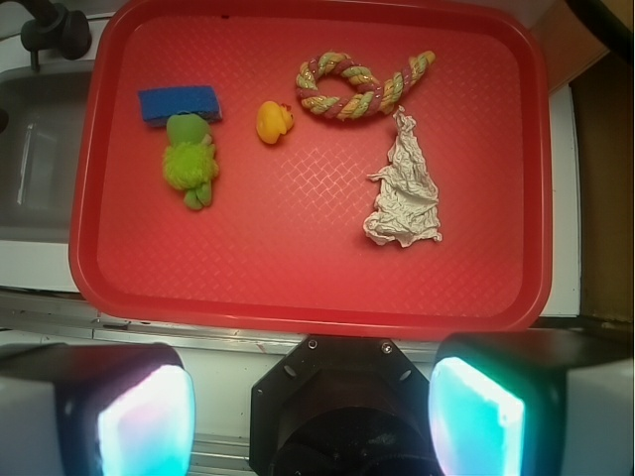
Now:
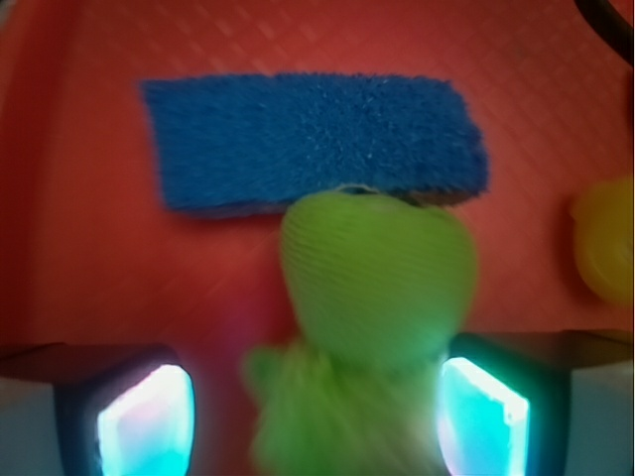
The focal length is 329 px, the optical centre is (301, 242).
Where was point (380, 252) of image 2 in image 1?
[178, 119]
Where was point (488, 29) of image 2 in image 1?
[239, 66]
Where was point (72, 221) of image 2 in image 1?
[118, 130]
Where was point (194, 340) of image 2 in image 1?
[150, 160]
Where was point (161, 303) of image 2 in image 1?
[141, 151]
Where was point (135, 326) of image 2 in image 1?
[134, 157]
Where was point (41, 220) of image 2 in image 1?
[109, 130]
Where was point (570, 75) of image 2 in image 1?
[266, 77]
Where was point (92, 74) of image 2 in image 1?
[123, 89]
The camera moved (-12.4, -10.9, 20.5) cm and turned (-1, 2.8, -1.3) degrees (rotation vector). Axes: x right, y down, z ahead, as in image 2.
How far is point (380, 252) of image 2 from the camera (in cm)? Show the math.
Match in image 1: (178, 119)
Lens distortion: small
With the camera's turn undone = (178, 119) rotated by (1, -2.8, 1.3) degrees = (161, 107)
Parallax in x = 161 - 380 = -219 px
Pixels from centre = 161 - 301 = -140 px
Depth = (focal length * move right - pixels from centre * move ahead) / parallax = (329 * (-12.4) - (-140) * 20.5) / (-219) = (-4079.6 - (-2870)) / (-219) = -1209.6 / (-219) = 5.5 cm
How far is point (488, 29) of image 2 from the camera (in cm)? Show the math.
Match in image 1: (239, 66)
Lens distortion: too large to triangulate
Depth by eye ~ 8.9 cm
